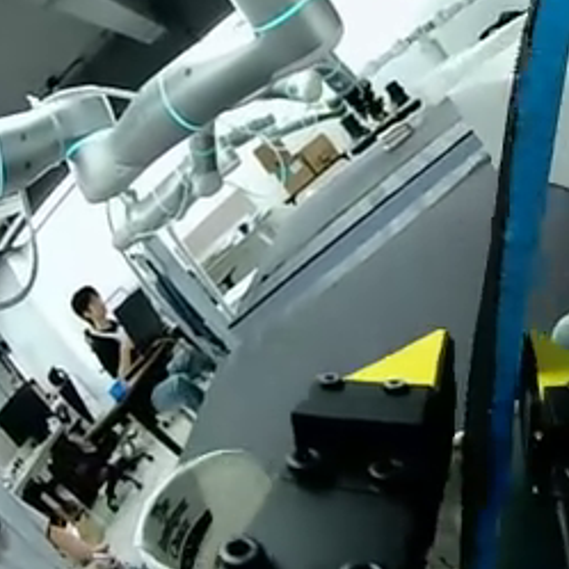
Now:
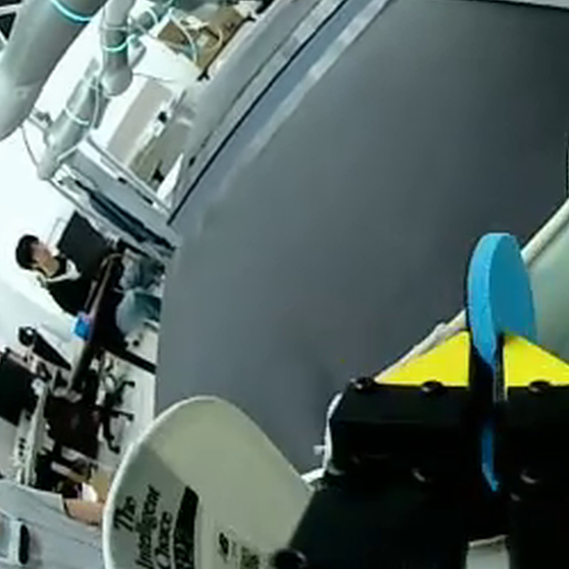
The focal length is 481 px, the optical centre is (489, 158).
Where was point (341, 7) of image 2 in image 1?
[429, 168]
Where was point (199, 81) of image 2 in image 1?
[286, 204]
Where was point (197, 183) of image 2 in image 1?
[265, 300]
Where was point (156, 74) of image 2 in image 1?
[245, 186]
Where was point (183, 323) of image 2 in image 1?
[221, 422]
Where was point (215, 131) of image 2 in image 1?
[293, 256]
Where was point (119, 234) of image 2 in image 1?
[178, 322]
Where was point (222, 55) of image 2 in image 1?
[312, 186]
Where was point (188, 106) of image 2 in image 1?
[271, 225]
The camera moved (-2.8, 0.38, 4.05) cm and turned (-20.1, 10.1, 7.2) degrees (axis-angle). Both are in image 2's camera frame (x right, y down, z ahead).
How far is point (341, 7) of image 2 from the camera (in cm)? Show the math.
In image 1: (429, 168)
Lens distortion: too large to triangulate
Depth ≈ 102.4 cm
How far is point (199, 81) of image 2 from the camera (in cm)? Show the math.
In image 1: (286, 204)
Lens distortion: too large to triangulate
Depth ≈ 371.2 cm
